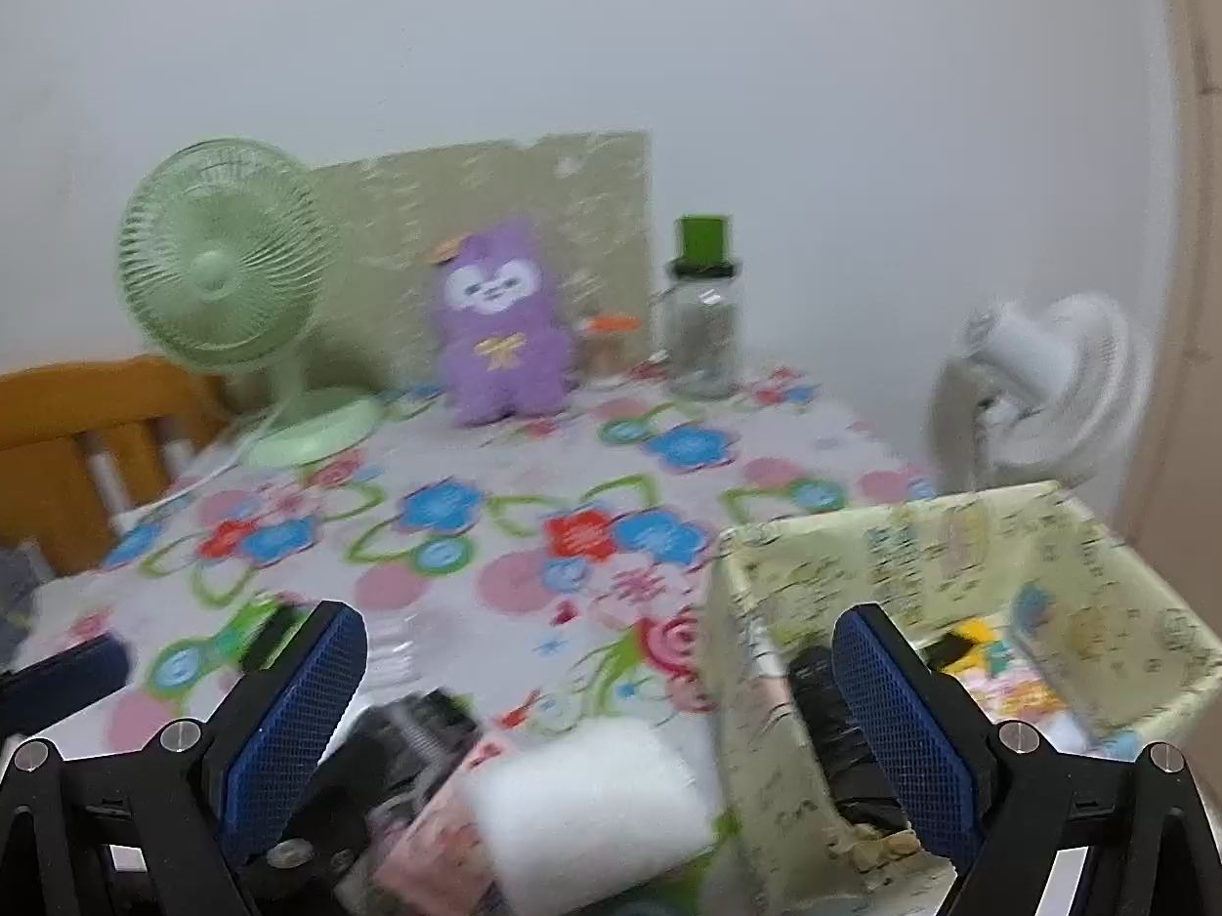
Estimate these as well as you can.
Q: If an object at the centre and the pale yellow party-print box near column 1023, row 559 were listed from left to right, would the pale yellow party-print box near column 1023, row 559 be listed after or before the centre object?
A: After
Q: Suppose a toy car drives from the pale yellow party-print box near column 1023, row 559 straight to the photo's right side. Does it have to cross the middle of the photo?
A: No
